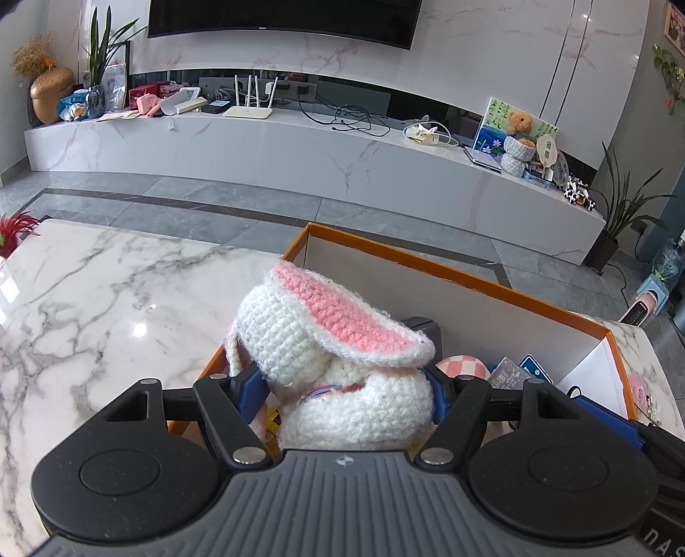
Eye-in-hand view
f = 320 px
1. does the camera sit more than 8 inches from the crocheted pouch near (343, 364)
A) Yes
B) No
B)
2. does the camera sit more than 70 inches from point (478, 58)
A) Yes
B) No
B)
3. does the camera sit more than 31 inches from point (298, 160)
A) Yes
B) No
A)
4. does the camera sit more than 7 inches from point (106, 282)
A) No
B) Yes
B)
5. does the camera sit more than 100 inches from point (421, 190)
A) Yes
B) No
B)
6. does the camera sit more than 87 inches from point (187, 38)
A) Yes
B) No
B)
